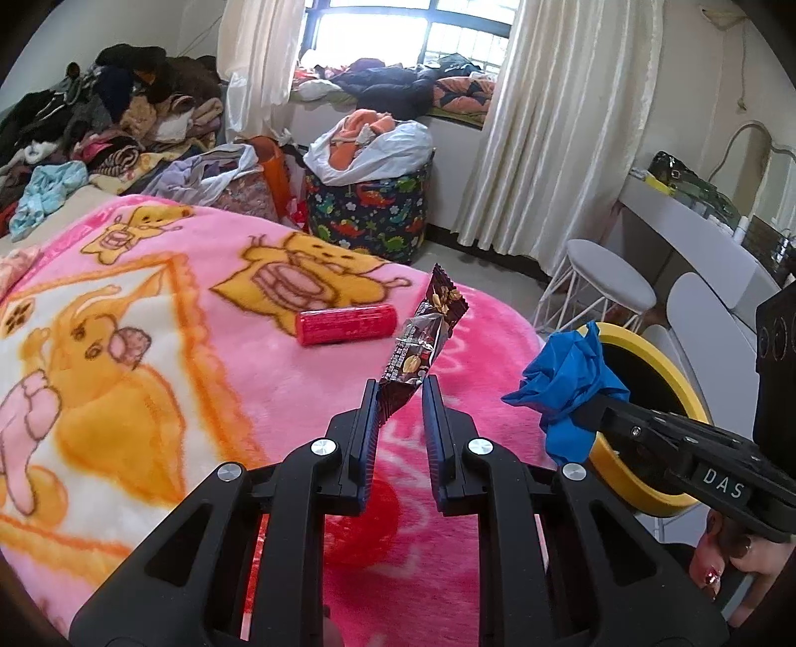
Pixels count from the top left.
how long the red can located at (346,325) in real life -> approximately 9.3 centimeters
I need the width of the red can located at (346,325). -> approximately 3.1 centimeters
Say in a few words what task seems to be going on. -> Clearing trash off the bed
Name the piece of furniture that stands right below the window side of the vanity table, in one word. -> Stool
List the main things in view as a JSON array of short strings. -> ["snack wrapper", "red cylinder", "pink patterned blanket", "crumpled blue item", "yellow-rimmed bin", "grippers", "stool", "curtains", "window", "piles of clothes", "patterned storage bag", "vanity table", "mirror"]
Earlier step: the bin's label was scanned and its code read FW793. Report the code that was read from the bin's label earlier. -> The code read from the bin's label was FW793.
